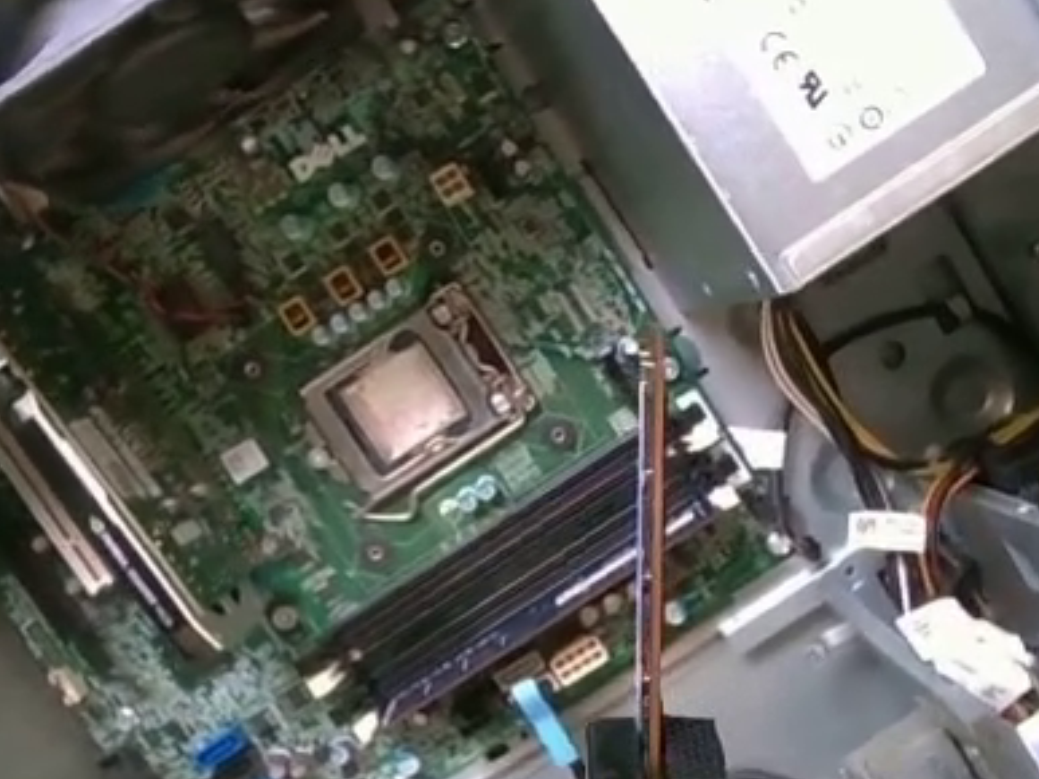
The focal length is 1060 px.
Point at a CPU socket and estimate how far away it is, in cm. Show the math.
Position in the image: (436, 393)
Opposite edges: (334, 455), (497, 347)
Apparent span = √((497 − 334)² + (455 − 347)²) = 196 px
Real span ≈ 6.6 cm
Depth = focal length × real span / apparent span = 1060 × 6.6 / 196 = 35.7 cm
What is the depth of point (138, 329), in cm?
35.9
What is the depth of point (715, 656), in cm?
39.1
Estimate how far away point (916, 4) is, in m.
0.216
